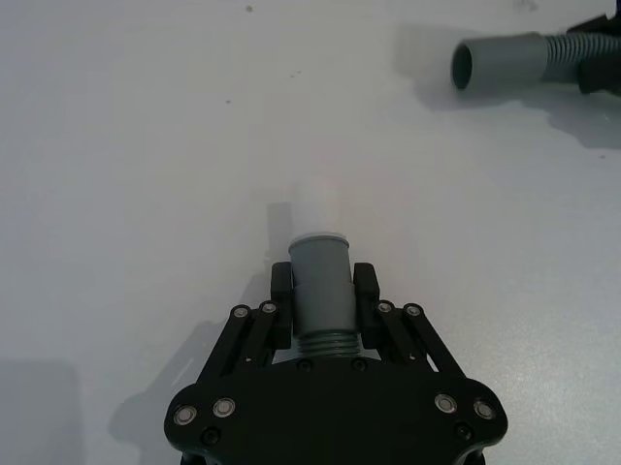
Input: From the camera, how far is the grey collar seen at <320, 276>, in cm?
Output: Its depth is about 15.9 cm.
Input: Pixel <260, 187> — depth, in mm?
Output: It's about 207 mm away.
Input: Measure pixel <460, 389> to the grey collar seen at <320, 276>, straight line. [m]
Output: It's about 0.069 m.
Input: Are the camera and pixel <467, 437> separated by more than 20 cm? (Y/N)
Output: N
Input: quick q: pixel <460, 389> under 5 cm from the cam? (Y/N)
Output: N
